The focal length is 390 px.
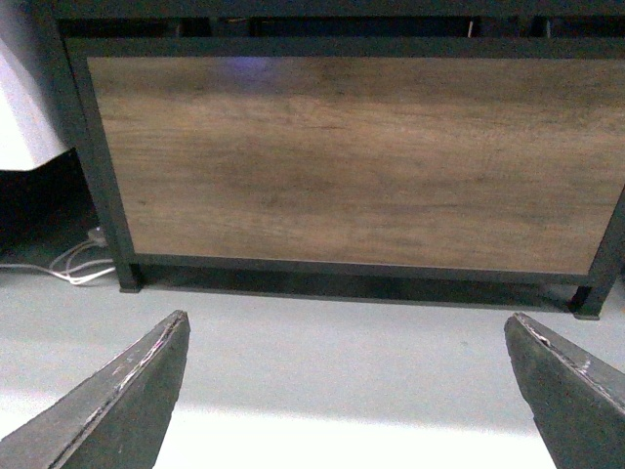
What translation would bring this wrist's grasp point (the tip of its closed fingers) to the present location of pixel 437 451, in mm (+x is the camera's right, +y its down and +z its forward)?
(180, 297, 479)

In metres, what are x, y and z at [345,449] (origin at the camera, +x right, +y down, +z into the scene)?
(0.050, 0.322, 0.590)

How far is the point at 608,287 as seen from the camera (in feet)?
2.52

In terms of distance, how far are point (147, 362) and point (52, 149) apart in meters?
0.81

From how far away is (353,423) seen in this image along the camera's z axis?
62.7 cm

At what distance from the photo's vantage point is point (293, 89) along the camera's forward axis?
0.62 meters

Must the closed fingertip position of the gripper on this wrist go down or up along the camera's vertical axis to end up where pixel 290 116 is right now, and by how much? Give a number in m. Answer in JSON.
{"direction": "up", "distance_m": 0.225}

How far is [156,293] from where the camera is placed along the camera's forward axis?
34.66 inches

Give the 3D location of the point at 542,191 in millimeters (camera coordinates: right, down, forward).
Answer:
(403, -83, 677)

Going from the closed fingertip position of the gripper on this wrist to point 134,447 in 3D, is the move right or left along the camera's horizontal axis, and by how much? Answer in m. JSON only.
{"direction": "left", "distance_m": 0.043}

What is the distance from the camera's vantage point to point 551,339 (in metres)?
0.09

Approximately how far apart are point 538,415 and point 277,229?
27.03 inches

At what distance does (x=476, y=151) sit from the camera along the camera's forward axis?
2.132 ft

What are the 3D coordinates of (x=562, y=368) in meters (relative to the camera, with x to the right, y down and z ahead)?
(0.051, 0.027, 0.079)

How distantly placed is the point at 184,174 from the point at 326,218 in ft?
0.91

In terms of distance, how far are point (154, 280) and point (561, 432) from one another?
3.077 ft

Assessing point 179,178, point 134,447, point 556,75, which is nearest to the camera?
point 134,447

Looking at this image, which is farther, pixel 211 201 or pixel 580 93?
pixel 211 201

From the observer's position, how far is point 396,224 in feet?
2.40

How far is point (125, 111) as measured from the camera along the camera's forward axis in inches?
26.09

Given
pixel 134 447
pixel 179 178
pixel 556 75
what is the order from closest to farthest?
1. pixel 134 447
2. pixel 556 75
3. pixel 179 178

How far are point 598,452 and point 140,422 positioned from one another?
0.09 metres

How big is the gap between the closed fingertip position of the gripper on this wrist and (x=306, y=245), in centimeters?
67.5

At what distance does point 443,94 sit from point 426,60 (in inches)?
2.35

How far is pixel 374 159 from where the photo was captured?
2.197 feet

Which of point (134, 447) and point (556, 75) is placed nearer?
point (134, 447)
